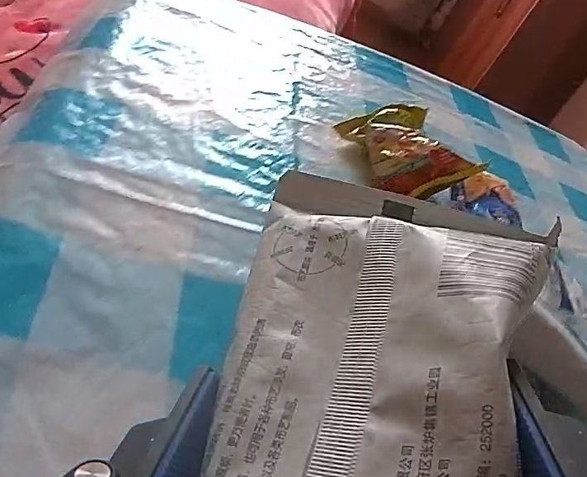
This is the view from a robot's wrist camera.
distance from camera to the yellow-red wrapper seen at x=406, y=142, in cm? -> Around 32.5 centimetres.
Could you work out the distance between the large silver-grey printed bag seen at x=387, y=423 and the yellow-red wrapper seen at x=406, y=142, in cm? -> It's about 25.9 centimetres.
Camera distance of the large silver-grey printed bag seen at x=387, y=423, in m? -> Looks like 0.093 metres.
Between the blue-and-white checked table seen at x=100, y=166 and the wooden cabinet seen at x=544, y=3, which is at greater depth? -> Farther: the wooden cabinet
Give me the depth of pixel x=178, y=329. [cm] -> Around 20.4 centimetres.
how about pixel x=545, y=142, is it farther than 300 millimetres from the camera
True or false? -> True.
